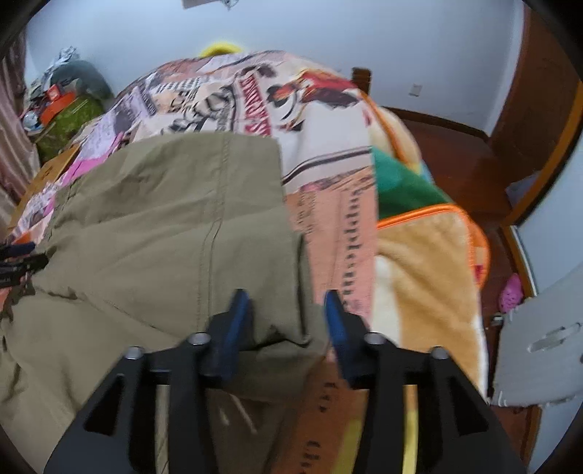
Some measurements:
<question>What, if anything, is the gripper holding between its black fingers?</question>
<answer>Nothing that can be seen</answer>
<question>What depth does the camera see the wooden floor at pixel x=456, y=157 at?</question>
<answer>about 43.3 inches</answer>
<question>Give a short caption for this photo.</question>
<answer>Olive-green garment laid on a patterned bed</answer>
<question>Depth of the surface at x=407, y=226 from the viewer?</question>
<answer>about 7.2 inches</answer>
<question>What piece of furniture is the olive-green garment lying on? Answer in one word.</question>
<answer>Bed</answer>
